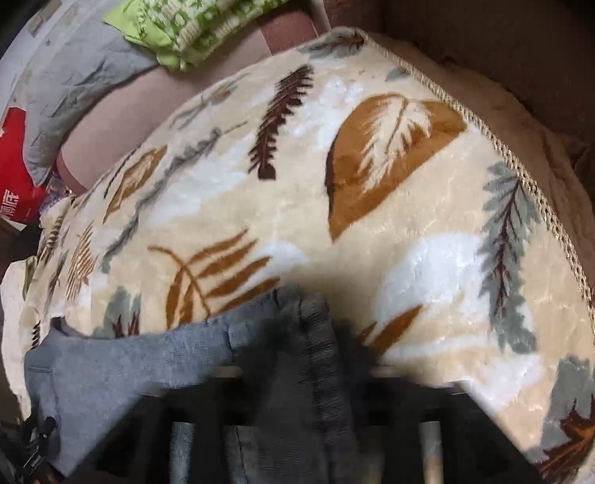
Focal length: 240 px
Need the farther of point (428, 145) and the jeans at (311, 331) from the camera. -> I think point (428, 145).
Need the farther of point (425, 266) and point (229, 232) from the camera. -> I think point (229, 232).
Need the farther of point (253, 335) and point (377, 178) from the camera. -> I think point (377, 178).
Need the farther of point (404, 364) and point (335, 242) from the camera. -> I think point (335, 242).
